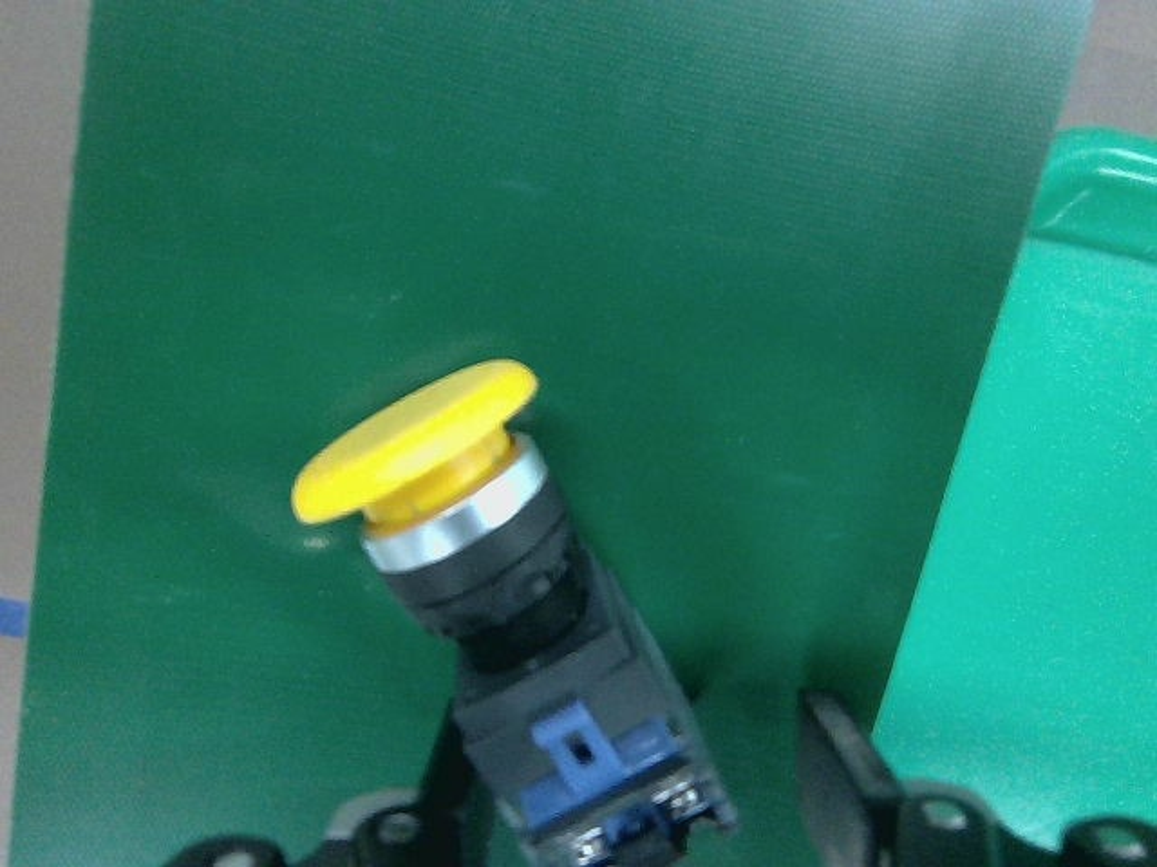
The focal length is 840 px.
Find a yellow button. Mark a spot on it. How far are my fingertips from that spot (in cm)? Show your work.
Where the fingertips would meet: at (643, 736), depth ≈ 16.0 cm
Yellow button: at (436, 443), depth ≈ 12.1 cm
Forward = object depth − fingertip depth = 12.1 − 16.0 = -3.9 cm
Right of the fingertips ≈ -3.3 cm
Down from the fingertips ≈ -5.6 cm
Total distance = √(forward² + right² + down²) = √((-3.9)² + (-3.3)² + (-5.6)²) = 7.6 cm
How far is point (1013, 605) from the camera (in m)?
0.23
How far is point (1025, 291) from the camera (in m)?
0.21
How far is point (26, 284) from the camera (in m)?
0.20
